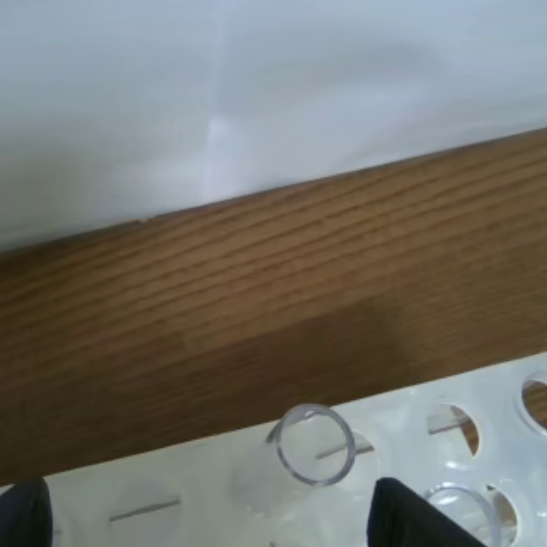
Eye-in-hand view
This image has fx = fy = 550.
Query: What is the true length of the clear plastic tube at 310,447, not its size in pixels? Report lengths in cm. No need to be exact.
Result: 3 cm
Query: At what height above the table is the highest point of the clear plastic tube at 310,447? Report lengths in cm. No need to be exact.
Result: 10 cm
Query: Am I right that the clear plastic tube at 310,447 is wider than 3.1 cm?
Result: no
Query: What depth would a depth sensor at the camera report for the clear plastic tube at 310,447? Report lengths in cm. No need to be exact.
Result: 14 cm
